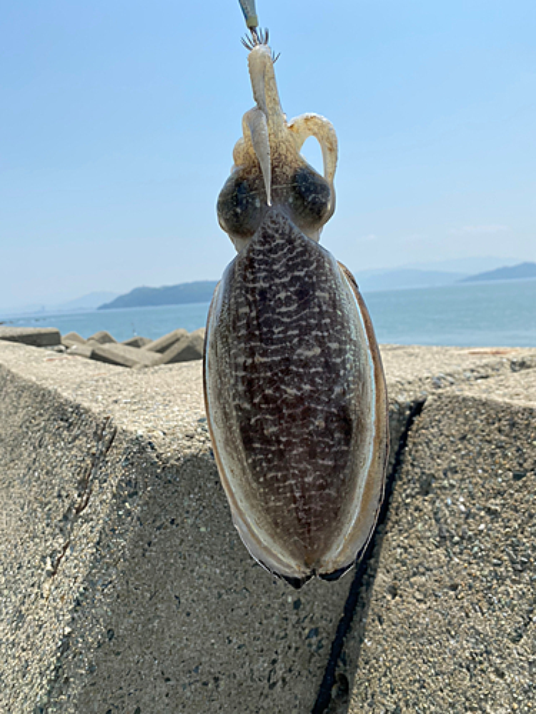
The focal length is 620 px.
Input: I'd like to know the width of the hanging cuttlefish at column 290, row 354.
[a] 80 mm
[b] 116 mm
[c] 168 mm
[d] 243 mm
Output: [a]
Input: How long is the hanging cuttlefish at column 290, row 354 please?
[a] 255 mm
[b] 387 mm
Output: [a]
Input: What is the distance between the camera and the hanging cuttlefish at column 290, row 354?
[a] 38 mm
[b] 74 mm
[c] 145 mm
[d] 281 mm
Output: [d]
